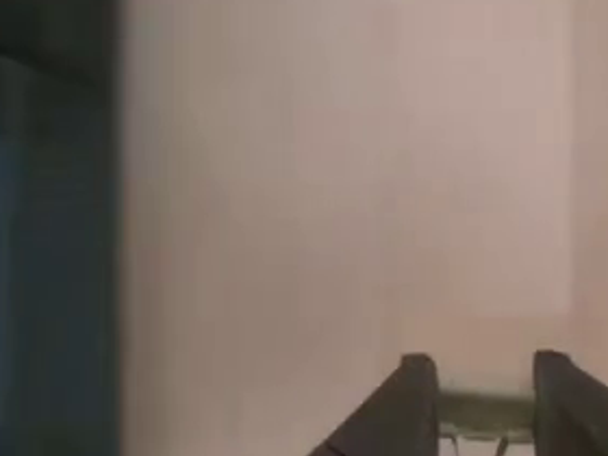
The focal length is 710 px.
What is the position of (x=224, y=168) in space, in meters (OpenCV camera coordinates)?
(-0.018, -0.014, 0.172)

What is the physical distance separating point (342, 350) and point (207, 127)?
0.06 m

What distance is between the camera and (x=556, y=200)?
0.16 meters

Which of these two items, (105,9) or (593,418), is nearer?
(593,418)

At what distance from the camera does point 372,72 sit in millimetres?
167

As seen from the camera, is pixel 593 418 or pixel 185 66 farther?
pixel 185 66

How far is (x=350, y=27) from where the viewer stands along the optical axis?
16.7 centimetres

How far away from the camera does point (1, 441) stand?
0.18 m

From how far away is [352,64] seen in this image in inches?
6.59

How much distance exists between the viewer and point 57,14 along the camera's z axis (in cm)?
17.2

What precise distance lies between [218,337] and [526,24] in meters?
0.10

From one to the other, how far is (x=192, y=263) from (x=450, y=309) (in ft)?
0.21

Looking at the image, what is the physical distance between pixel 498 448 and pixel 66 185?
0.391ft

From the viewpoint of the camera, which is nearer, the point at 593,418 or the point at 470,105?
the point at 593,418

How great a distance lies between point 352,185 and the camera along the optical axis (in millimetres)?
168

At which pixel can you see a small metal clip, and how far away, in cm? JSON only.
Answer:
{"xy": [476, 422], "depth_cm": 16.4}

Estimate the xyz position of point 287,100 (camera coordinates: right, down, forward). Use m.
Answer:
(-0.003, -0.029, 0.170)

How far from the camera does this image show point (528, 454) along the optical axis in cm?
16.3
